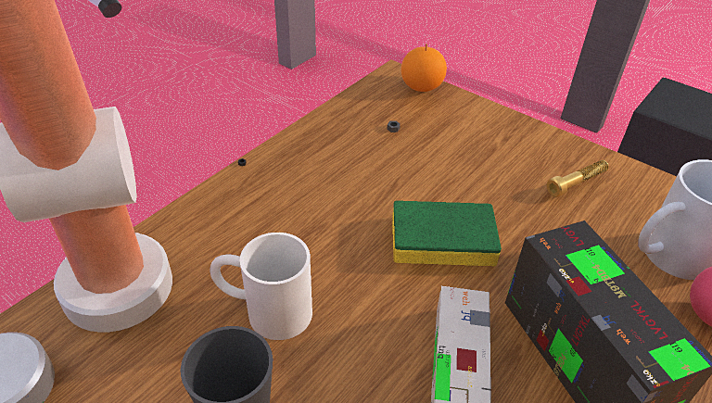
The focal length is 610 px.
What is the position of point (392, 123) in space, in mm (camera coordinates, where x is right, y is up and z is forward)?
(52, 110, 860)

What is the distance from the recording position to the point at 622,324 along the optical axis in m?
0.497

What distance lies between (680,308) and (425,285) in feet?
0.873

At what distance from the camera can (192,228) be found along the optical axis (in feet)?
2.317

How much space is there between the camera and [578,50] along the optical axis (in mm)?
2614

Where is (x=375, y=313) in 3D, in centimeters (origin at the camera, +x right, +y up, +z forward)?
(1.9, -11.6, 62.3)

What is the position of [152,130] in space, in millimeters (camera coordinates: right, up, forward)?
(-719, 252, 2129)

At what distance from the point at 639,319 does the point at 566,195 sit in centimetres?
28.6

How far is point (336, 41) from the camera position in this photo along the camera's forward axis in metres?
2.631

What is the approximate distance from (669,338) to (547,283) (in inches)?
4.20

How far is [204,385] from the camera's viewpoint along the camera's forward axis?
50.4cm

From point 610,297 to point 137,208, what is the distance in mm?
1585

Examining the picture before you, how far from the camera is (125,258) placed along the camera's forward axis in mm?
578

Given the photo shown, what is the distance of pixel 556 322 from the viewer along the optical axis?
1.812 feet

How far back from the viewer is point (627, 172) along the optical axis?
0.800 metres

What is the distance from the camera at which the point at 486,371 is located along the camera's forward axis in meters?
0.531

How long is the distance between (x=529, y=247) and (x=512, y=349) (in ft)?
0.351

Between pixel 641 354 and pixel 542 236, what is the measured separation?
0.136 m
